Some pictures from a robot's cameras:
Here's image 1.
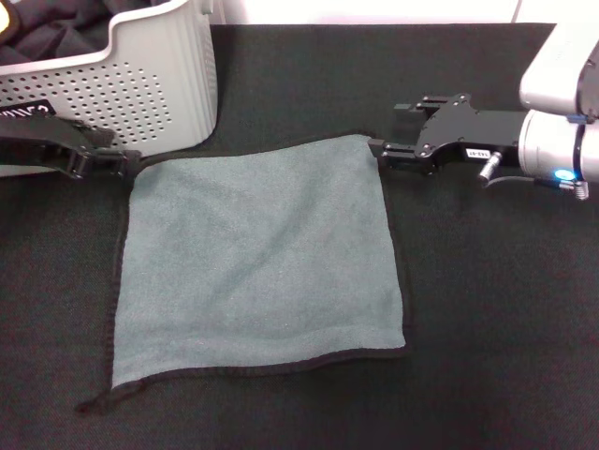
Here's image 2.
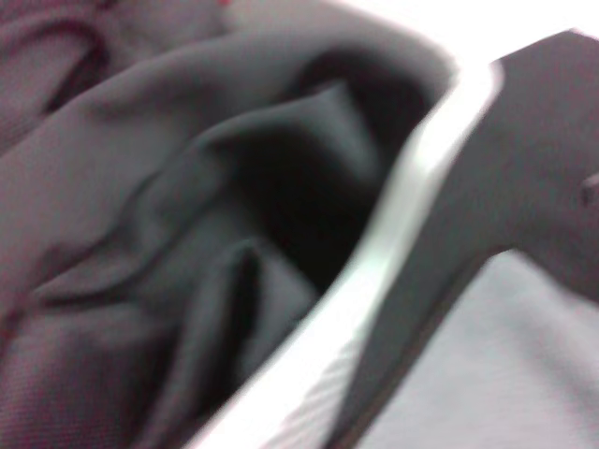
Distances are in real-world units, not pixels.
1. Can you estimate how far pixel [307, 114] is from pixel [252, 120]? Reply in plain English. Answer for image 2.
My estimate is 15 mm.
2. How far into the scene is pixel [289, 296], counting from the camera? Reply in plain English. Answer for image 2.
Around 143 mm.
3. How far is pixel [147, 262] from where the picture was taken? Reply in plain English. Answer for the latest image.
Estimated at 158 mm.
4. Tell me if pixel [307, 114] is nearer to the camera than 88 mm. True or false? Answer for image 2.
false
